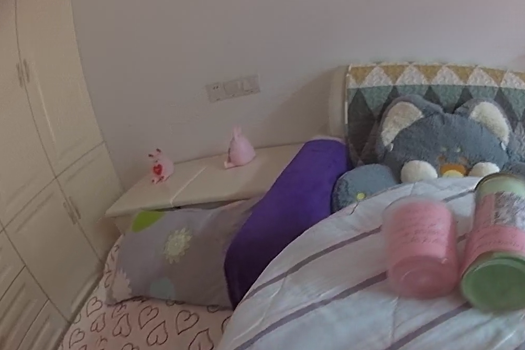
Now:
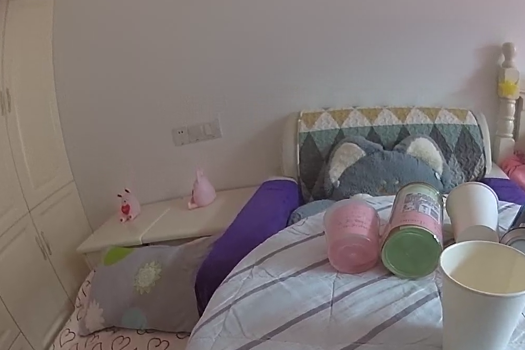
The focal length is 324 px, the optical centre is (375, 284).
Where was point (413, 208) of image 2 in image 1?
[508, 221]
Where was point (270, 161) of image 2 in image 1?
[314, 118]
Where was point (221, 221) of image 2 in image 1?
[260, 184]
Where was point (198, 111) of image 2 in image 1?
[234, 66]
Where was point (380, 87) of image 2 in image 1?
[438, 43]
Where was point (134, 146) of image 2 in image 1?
[165, 104]
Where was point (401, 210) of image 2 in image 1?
[492, 221]
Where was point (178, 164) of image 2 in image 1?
[214, 121]
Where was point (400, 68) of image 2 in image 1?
[461, 24]
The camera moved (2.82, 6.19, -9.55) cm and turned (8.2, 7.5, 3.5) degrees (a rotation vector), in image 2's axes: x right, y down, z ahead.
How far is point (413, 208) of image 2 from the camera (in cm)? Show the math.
In image 1: (508, 221)
Lens distortion: too large to triangulate
Estimated depth ≈ 34.4 cm
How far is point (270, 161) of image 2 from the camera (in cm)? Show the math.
In image 1: (314, 118)
Lens distortion: too large to triangulate
Estimated depth ≈ 124.2 cm
